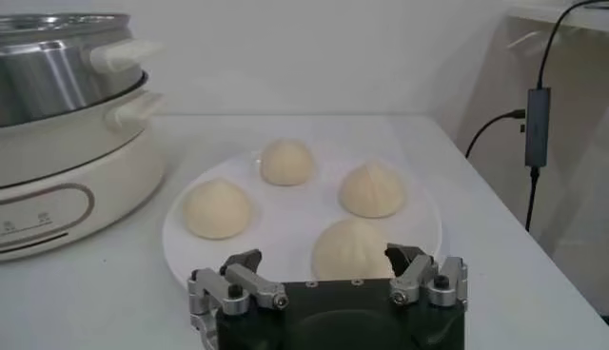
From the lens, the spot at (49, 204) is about 33 cm away.
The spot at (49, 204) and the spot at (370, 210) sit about 35 cm from each other.
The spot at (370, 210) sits 39 cm from the camera.
